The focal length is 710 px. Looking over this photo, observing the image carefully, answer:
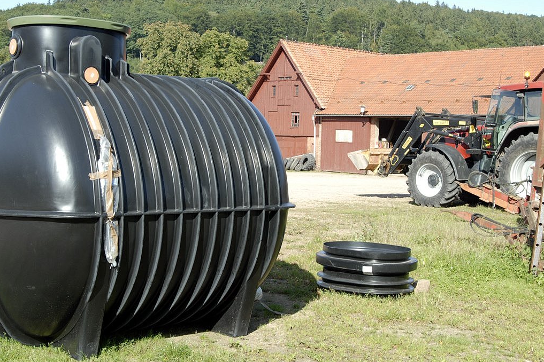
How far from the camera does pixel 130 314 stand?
5.48 m

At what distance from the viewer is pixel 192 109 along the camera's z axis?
595 centimetres

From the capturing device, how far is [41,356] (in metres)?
5.25

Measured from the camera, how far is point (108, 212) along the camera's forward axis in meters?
4.99

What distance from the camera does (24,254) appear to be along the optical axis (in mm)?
5003

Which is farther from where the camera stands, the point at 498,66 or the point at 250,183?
the point at 498,66

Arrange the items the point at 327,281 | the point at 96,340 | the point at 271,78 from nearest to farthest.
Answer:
the point at 96,340 → the point at 327,281 → the point at 271,78

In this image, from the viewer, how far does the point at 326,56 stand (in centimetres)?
3849

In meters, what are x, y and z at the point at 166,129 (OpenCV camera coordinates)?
(-0.83, -0.40, 5.54)

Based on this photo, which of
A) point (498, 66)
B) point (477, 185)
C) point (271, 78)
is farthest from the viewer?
point (271, 78)

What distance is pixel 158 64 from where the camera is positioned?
162ft

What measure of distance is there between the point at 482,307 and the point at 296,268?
97.3 inches

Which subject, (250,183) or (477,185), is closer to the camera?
(250,183)

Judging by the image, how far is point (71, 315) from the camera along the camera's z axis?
524 centimetres

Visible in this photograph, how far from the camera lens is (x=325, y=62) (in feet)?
124

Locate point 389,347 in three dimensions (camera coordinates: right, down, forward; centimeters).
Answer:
(98, 139, 603)

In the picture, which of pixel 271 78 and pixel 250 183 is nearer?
pixel 250 183

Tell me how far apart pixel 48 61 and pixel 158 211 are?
1480 mm

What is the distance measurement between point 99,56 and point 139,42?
151ft

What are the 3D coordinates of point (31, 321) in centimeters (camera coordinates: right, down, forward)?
(-178, 104, 526)

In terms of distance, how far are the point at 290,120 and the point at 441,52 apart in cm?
832

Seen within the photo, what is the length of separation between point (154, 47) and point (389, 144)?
24380mm

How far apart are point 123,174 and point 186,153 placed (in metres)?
0.63
